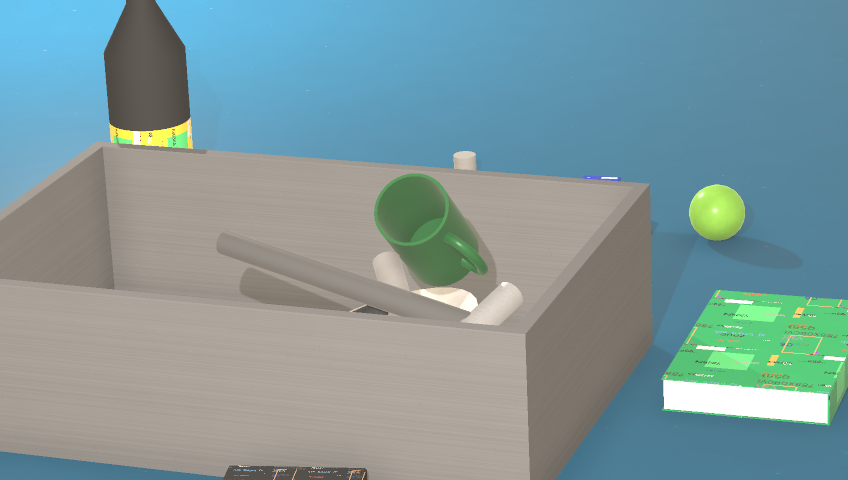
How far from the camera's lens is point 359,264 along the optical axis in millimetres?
3026

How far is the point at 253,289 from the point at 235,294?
2.2 centimetres

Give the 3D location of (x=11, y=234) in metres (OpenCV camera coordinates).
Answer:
(-0.405, -0.005, 2.903)

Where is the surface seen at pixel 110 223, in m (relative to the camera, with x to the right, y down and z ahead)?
(-0.330, -0.017, 3.110)

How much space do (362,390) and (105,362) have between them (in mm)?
252

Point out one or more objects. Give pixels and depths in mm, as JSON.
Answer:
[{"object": "hammer", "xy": [365, 286], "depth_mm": 2732}, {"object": "ball", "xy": [717, 212], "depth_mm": 3190}]

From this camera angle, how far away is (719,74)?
3792 millimetres

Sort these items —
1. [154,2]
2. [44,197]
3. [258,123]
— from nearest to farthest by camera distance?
1. [44,197]
2. [154,2]
3. [258,123]

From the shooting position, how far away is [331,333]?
2614 mm

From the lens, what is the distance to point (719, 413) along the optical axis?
278.9cm

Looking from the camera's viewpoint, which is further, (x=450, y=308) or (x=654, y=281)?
(x=654, y=281)

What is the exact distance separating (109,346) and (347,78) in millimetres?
1201

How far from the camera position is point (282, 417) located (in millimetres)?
2661

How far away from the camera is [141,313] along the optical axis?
2.674 metres

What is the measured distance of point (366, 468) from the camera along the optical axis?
2649 mm

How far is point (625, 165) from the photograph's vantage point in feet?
11.396

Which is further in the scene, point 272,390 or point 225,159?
point 225,159

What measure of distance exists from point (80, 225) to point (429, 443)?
1.941 ft
